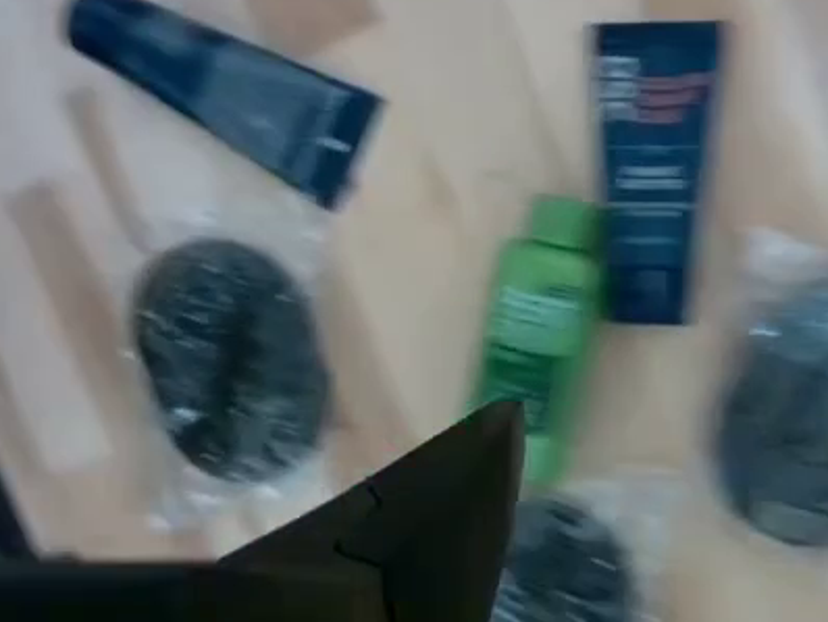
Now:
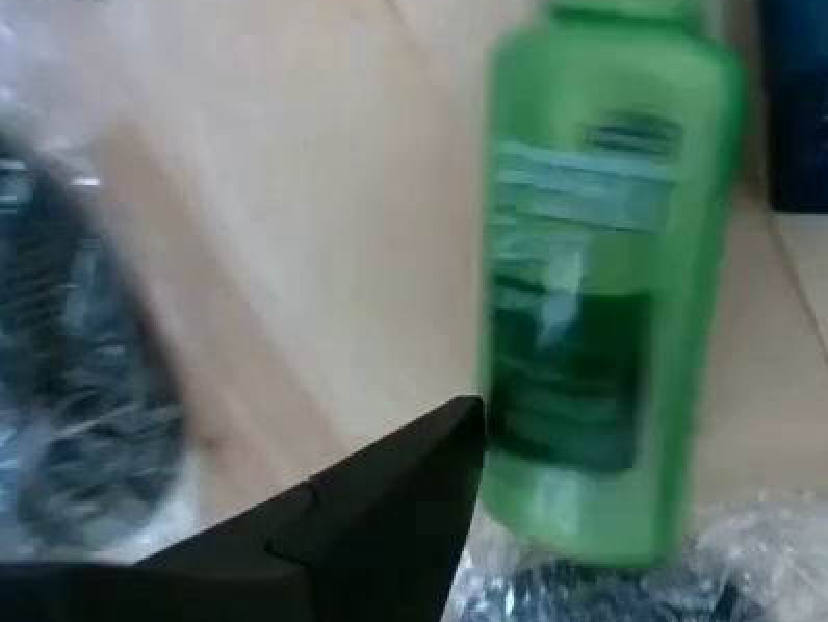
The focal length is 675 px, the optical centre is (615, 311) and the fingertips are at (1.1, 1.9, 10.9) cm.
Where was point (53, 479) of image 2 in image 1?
[269, 434]
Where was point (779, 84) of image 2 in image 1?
[615, 270]
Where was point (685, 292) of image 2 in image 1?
[578, 355]
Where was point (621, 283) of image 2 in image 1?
[551, 350]
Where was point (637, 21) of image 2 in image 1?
[563, 248]
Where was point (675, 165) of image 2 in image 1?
[575, 303]
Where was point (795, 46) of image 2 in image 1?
[617, 259]
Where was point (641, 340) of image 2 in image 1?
[554, 374]
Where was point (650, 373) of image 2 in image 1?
[558, 389]
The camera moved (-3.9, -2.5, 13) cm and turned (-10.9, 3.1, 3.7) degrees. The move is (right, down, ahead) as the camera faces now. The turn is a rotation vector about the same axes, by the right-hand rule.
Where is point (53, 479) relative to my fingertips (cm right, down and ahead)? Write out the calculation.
In image 1: (269, 434)
Lens distortion: small
Without the rotation = (269, 434) rotated by (10.9, -3.1, -3.7) degrees = (234, 329)
Parallax in x = 234 - 53 = 181 px
Pixels from centre = 234 - 615 = -381 px
Depth = (focal length · move right - pixels from centre · move ahead) / parallax = (675 · (-3.9) - (-381) · 13) / 181 = (-2632.5 - (-4953)) / 181 = 2320.5 / 181 = 12.8 cm
Right of the camera = (x - centre x) · depth / focal length = (53 - 615) · 12.8 / 675 = -10.7 cm
Down from the camera = (y - centre y) · depth / focal length = (479 - 311) · 12.8 / 675 = 3.2 cm
Offset = (right, down, depth) - fingertips = (-10.7, 3.2, 12.8) - (1.1, 1.9, 10.9) = (-11.8, 1.3, 1.9) cm
Between the fingers? no
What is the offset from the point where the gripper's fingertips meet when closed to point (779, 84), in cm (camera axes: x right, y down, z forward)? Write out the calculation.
In image 1: (615, 270)
Lens distortion: small
Without the rotation = (615, 270) rotated by (10.9, -3.1, -3.7) degrees = (571, 139)
Parallax in x = 571 - 779 = -208 px
Pixels from centre = 571 - 615 = -44 px
Depth = (focal length · move right - pixels from centre · move ahead) / parallax = (675 · (-3.9) - (-44) · 13) / (-208) = (-2632.5 - (-572)) / (-208) = -2060.5 / (-208) = 9.9 cm
Right of the camera = (x - centre x) · depth / focal length = (779 - 615) · 9.9 / 675 = 2.4 cm
Down from the camera = (y - centre y) · depth / focal length = (84 - 311) · 9.9 / 675 = -3.3 cm
Offset = (right, down, depth) - fingertips = (2.4, -3.3, 9.9) - (1.1, 1.9, 10.9) = (1.3, -5.2, -1.0) cm
Between the fingers? no
